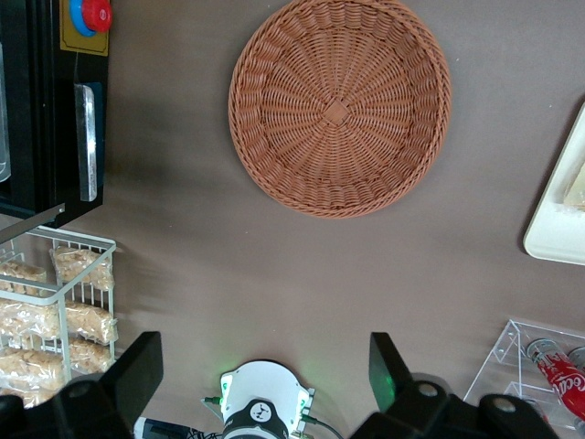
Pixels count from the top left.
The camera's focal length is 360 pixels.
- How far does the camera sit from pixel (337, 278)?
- Around 636mm.
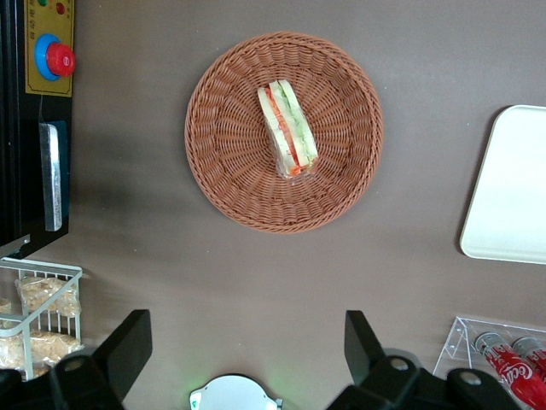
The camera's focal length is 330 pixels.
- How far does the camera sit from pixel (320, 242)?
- Around 601mm.
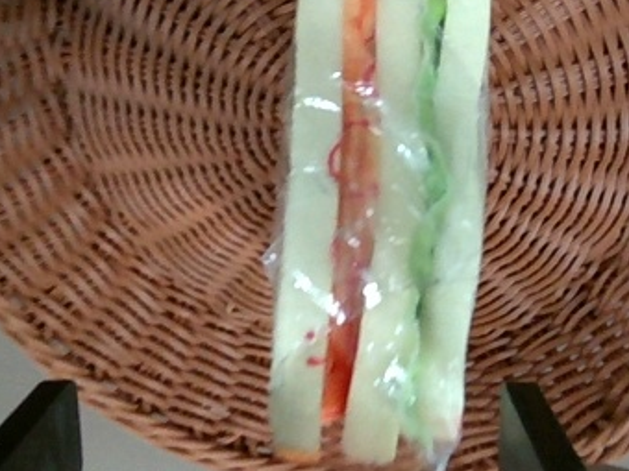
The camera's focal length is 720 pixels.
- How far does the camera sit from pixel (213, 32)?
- Around 240mm.
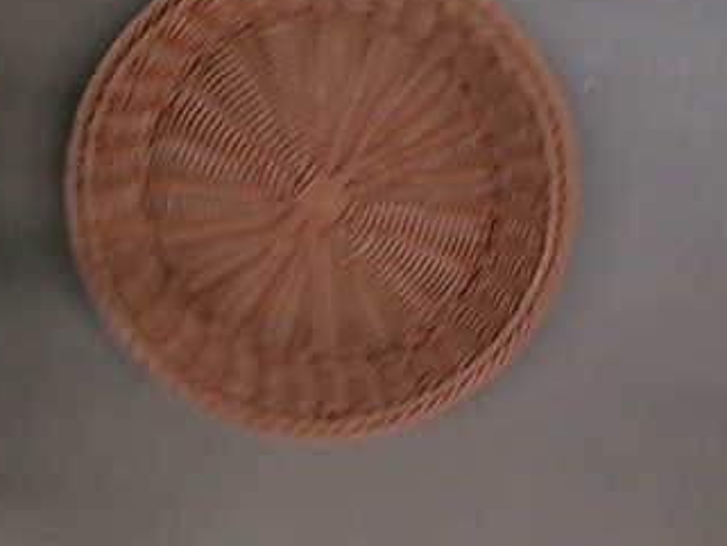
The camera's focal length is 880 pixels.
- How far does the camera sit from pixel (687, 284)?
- Around 596mm.
